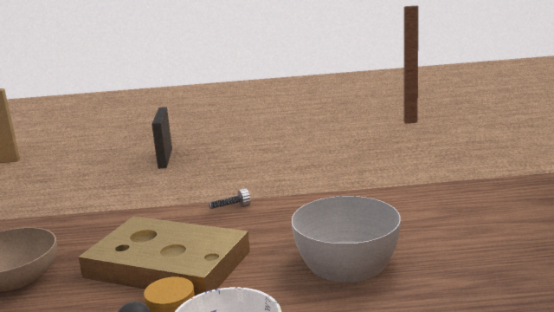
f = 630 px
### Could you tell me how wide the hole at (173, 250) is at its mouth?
3.4 cm

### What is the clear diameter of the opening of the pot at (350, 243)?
13.7 cm

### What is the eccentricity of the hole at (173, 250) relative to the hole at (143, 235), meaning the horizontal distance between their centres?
6.8 cm

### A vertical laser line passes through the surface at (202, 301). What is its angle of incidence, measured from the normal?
82 degrees

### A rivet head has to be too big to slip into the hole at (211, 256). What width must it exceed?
1.9 cm

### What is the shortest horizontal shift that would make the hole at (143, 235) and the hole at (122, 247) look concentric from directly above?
3.9 cm

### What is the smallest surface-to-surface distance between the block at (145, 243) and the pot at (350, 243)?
7.0 cm

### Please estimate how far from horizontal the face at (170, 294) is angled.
0 degrees

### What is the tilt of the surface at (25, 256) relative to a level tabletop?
37 degrees

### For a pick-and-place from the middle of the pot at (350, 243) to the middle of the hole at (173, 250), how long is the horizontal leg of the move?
22.7 cm

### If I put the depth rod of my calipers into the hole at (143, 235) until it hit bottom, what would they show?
0.8 cm

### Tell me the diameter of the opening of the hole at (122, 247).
1.9 cm

